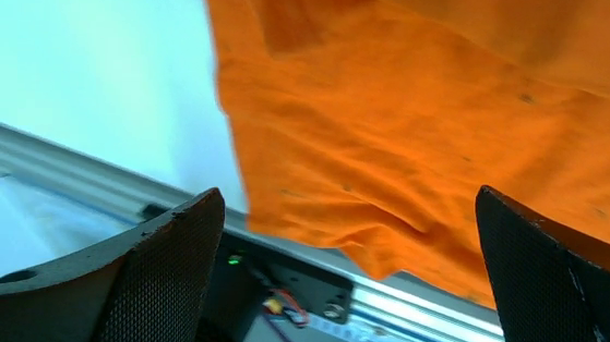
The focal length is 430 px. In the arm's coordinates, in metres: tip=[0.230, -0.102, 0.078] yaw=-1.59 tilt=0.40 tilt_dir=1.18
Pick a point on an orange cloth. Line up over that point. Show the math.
Orange cloth: pixel (430, 41)
Where the gripper would land: (400, 85)
Gap right in the image: about 0.012 m
Gap up in the image: about 0.024 m
Image right, in the arm's axes = (cos(yaw), sin(yaw)) = (cos(-1.59), sin(-1.59)) = (-0.019, -1.000)
Image up, in the arm's axes = (-sin(yaw), cos(yaw)) = (1.000, -0.019)
Move = gap right * image right + gap up * image up = 0.012 * (-0.019, -1.000) + 0.024 * (1.000, -0.019) = (0.024, -0.012) m
New position = tip + move = (0.230, -0.102) + (0.024, -0.012) = (0.254, -0.114) m
Distance to move = sqrt(0.024^2 + (-0.012)^2) = 0.027 m
Lined up to begin with (within 0.02 m)? 0.027 >= 0.02, so no
